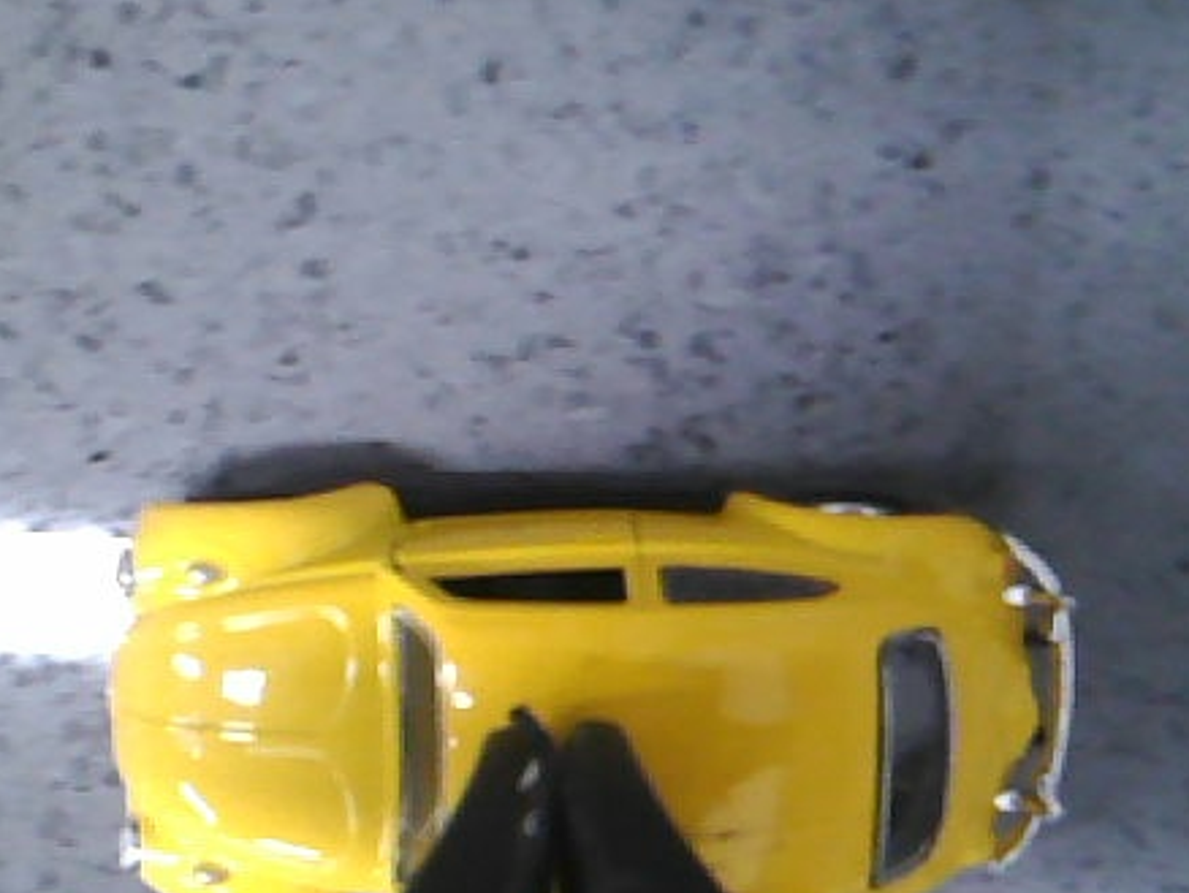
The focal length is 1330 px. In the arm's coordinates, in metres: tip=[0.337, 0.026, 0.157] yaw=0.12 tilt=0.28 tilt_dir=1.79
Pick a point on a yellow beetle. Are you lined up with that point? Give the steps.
Yellow beetle: at (834, 682)
Going straight down, the gripper lands at: (577, 683)
Error right in the image ≈ 0.026 m
Error up in the image ≈ 0.007 m
Image right, in the arm's axes = (cos(yaw), sin(yaw)) = (cos(0.12), sin(0.12)) = (0.993, 0.120)
Image up, in the arm's axes = (-sin(yaw), cos(yaw)) = (-0.120, 0.993)
Move = error right × image right + error up × image up = 0.026 × (0.993, 0.120) + 0.007 × (-0.120, 0.993) = (0.025, 0.010) m
Target = tip + move = (0.337, 0.026) + (0.025, 0.010) = (0.362, 0.036) m
Distance to move = √(0.025² + 0.010²) = 0.027 m
Lined up (within 0.02 m)? 0.027 ≥ 0.02, so no
